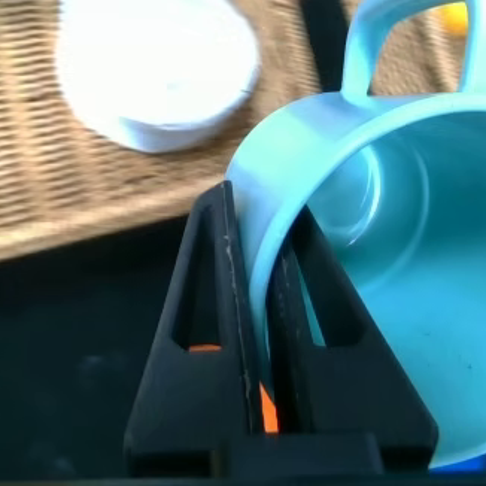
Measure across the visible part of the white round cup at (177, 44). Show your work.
Real span: about 10.9 cm
Edges: (61, 87), (246, 20)
Apparent span = sqrt((246 - 61)^2 + (87 - 20)^2) = 197 px
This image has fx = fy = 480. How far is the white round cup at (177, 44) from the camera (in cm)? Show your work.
Distance from the camera = focal length * real span / apparent span = 480 * 10.9 / 197 = 26.6 cm
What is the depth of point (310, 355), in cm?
7.7
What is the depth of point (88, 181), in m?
0.273
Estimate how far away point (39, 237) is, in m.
0.205
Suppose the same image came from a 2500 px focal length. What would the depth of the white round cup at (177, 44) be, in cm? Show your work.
Distance from the camera = focal length * real span / apparent span = 2500 * 10.9 / 197 = 138.3 cm
